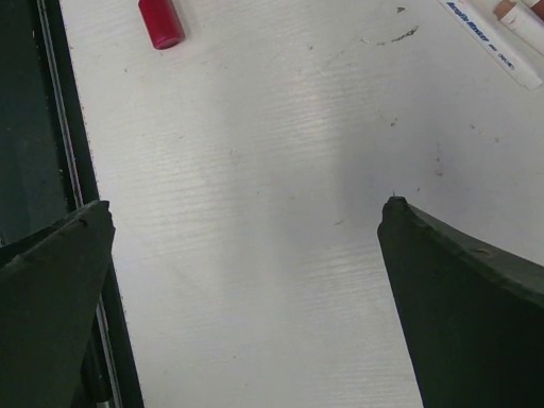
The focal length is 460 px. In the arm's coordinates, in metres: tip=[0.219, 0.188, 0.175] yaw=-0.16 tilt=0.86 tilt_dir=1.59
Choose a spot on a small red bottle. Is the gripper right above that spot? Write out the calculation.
Small red bottle: at (156, 6)
Spot straight below the gripper: (298, 175)
Gap right in the picture: about -0.092 m
Gap up in the picture: about 0.112 m
Picture right, in the arm's axes = (cos(yaw), sin(yaw)) = (cos(-0.16), sin(-0.16)) = (0.987, -0.159)
Picture up, in the arm's axes = (-sin(yaw), cos(yaw)) = (0.159, 0.987)
Move = gap right * picture right + gap up * picture up = -0.092 * (0.987, -0.159) + 0.112 * (0.159, 0.987) = (-0.073, 0.125) m
Goal = tip + move = (0.219, 0.188) + (-0.073, 0.125) = (0.146, 0.313) m
Distance to move = sqrt((-0.073)^2 + 0.125^2) = 0.145 m
Lined up (within 0.02 m)? 0.145 >= 0.02, so no
